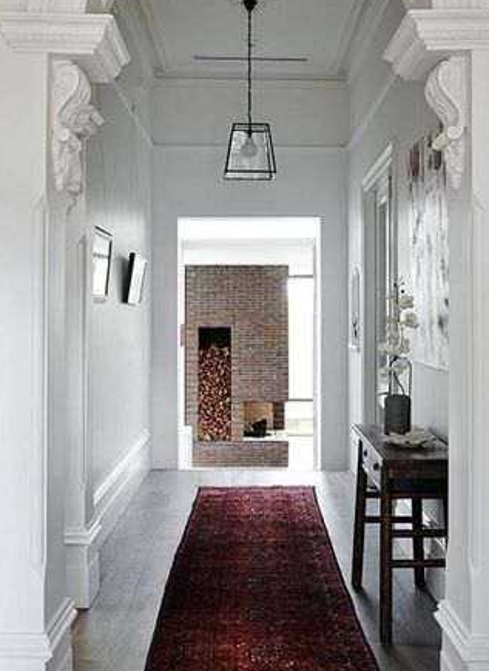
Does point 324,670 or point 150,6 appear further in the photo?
point 150,6

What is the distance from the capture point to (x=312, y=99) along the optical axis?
25.9 feet

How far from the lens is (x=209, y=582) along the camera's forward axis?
14.4ft

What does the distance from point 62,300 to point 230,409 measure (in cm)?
1054

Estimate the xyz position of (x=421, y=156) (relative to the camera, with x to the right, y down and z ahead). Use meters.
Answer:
(0.90, -0.91, 4.52)

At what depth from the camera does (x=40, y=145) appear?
263 centimetres

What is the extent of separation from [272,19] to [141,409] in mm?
3171

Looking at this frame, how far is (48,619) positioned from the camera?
2700 millimetres

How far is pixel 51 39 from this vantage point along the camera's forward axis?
8.53 ft

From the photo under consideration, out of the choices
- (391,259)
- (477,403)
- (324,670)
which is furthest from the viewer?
(391,259)

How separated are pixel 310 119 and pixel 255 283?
545cm

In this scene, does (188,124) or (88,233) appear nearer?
(88,233)

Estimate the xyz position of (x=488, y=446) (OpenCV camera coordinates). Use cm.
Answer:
(71, 32, 262)

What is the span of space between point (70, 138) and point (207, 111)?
5.37 metres

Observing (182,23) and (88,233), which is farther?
(182,23)

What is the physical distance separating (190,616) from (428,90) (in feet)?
7.86

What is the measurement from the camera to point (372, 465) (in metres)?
3.97

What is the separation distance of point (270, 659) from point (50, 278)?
5.53 feet

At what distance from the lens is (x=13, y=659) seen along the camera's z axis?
2634 millimetres

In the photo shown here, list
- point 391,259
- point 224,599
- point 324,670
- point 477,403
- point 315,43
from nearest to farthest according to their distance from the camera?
point 477,403, point 324,670, point 224,599, point 391,259, point 315,43

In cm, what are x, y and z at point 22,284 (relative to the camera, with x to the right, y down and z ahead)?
(-65, -15, 264)

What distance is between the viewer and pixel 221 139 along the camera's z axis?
25.8ft

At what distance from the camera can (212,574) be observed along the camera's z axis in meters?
4.54
